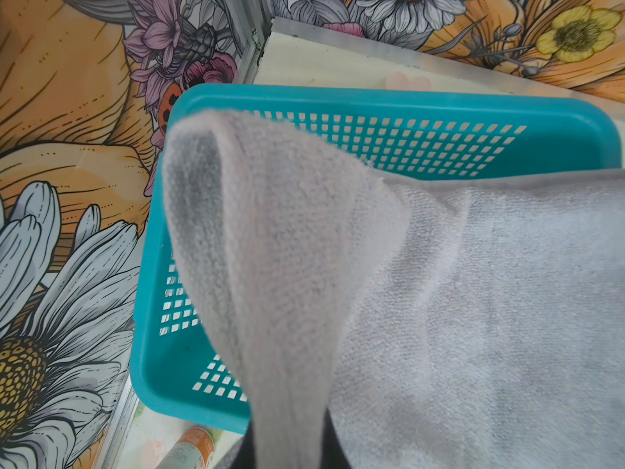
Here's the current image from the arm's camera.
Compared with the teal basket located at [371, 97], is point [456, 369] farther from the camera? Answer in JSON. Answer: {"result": false}
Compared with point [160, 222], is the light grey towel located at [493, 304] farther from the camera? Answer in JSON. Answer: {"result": false}
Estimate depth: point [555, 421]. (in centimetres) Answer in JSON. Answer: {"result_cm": 16.7}
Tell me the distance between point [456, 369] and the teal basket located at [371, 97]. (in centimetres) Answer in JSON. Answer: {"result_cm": 19.1}
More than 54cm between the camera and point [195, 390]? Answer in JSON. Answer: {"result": false}
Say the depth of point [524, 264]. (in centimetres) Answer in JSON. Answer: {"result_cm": 18.0}
